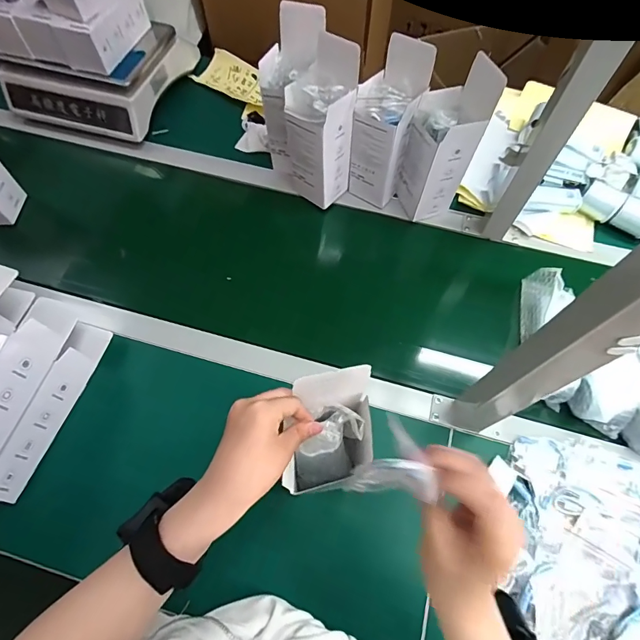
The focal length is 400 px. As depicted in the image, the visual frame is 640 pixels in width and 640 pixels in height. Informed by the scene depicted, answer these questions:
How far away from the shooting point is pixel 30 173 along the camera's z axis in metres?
0.752

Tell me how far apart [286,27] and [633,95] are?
2.771 ft

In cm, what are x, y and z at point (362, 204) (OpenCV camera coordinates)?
(7.8, -20.8, 72.9)

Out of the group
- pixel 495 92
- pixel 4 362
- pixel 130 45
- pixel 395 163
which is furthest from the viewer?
pixel 130 45

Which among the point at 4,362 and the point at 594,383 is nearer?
the point at 4,362

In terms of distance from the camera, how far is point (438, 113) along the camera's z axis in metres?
0.588

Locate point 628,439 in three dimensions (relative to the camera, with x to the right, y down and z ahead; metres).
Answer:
(0.416, 0.160, 0.542)

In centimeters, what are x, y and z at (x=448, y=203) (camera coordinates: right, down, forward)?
(22.1, -20.0, 68.9)

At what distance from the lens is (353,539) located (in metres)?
0.534

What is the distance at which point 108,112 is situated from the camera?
2.437 ft

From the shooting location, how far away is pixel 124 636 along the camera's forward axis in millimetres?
298

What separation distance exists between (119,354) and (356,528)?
1.399 feet

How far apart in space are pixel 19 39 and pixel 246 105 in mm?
390

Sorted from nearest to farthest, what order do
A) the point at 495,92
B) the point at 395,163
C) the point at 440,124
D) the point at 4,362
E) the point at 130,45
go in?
the point at 4,362 < the point at 495,92 < the point at 440,124 < the point at 395,163 < the point at 130,45

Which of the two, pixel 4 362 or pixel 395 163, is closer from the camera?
pixel 4 362

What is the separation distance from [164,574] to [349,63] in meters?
0.613

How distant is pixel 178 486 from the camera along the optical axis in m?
0.358

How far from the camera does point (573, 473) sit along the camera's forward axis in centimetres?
50.6

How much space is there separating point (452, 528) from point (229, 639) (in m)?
0.243

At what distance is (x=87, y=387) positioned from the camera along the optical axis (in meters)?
0.578

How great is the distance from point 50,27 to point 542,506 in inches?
39.34

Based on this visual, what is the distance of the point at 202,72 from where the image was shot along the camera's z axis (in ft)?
2.870

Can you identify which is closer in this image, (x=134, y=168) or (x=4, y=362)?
(x=4, y=362)
